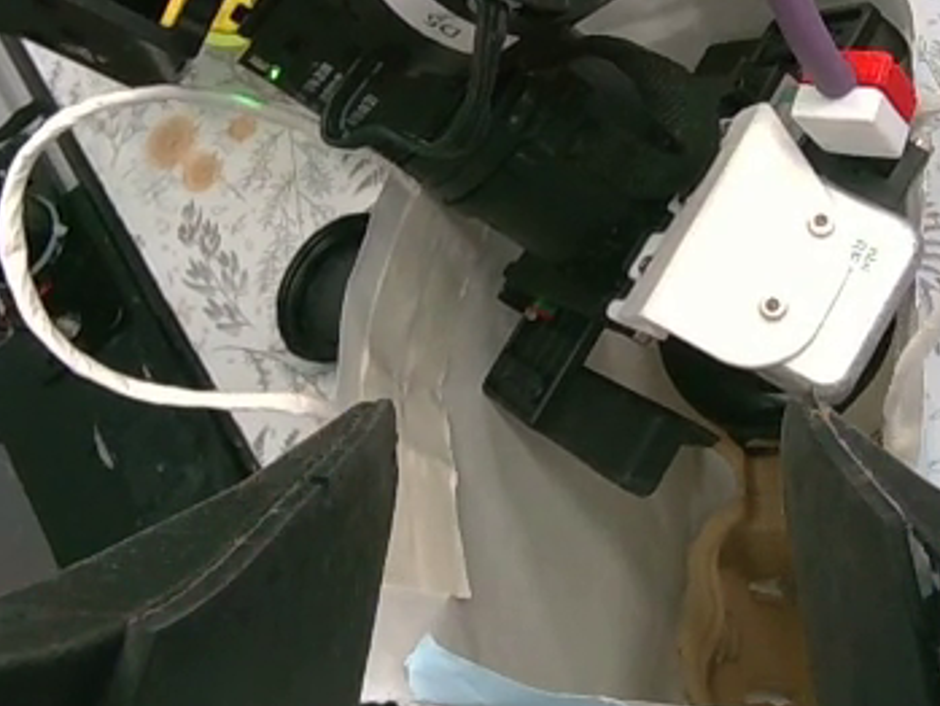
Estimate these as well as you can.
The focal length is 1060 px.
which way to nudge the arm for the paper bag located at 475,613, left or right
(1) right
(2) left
(2) left
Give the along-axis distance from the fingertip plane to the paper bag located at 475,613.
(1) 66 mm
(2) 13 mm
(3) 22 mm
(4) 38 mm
(4) 38 mm
